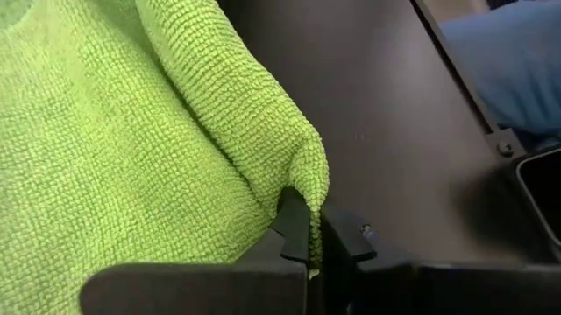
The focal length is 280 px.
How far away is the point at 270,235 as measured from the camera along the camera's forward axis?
7.0 cm

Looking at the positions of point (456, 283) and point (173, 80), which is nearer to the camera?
point (456, 283)

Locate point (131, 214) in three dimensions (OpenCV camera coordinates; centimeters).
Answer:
(-5.7, 2.1, 10.7)

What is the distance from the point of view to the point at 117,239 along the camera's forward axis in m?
0.104

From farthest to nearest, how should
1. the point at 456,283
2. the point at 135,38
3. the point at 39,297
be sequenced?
the point at 135,38 > the point at 39,297 > the point at 456,283

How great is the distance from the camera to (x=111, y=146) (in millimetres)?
113

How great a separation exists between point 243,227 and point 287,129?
0.041 metres

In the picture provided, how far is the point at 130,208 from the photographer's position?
0.108 metres

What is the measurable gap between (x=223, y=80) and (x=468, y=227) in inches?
4.69

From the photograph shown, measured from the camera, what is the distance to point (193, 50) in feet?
0.342

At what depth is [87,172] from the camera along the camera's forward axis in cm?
10.9

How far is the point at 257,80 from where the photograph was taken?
0.103 metres

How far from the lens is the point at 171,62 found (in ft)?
0.360

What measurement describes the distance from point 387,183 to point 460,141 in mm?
45

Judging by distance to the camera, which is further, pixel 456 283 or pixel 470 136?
pixel 470 136

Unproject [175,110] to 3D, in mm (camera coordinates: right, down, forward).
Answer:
(-45, -21, 118)
